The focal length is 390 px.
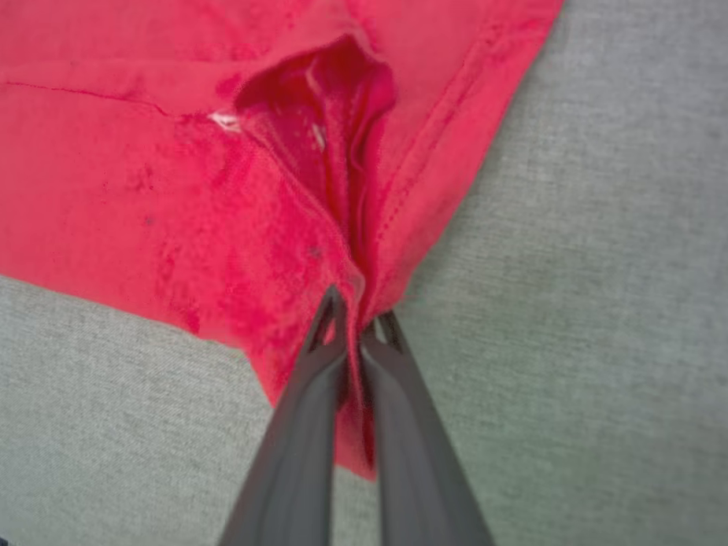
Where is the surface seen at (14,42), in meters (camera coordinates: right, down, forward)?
(-0.151, -0.099, 0.152)

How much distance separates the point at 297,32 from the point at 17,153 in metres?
0.129

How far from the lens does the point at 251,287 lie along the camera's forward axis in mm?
129

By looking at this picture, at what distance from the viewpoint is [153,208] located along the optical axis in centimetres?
13.8

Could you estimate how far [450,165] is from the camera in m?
0.116

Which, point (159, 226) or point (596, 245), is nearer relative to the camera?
point (596, 245)

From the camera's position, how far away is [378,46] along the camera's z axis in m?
0.121

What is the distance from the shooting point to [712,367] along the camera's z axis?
10.8 cm

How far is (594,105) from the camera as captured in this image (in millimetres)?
116

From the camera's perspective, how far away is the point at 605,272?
113mm

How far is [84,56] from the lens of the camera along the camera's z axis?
0.144 m

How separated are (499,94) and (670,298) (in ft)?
0.253

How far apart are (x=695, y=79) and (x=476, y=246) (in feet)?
0.265

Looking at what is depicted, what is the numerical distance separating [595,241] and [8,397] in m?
0.234

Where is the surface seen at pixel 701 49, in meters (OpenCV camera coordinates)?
(0.101, -0.067, 0.113)

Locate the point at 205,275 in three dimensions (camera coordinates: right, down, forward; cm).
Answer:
(-5.6, 0.1, 13.3)

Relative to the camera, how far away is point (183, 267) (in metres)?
0.135

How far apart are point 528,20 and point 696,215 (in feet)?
0.251

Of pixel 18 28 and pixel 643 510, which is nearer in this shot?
pixel 643 510

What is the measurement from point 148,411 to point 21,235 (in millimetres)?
91

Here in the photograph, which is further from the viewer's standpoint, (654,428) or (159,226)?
(159,226)
